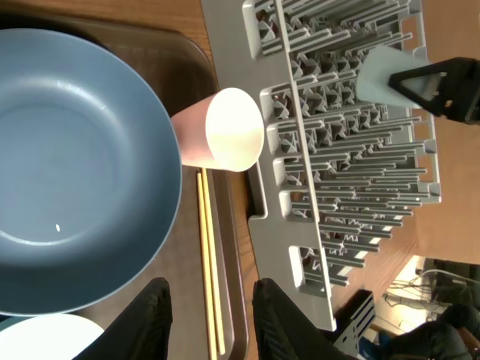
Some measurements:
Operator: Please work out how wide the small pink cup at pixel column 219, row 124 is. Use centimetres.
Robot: Something like 8.4 centimetres.
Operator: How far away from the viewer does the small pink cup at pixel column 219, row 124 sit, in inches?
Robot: 12.5 inches.
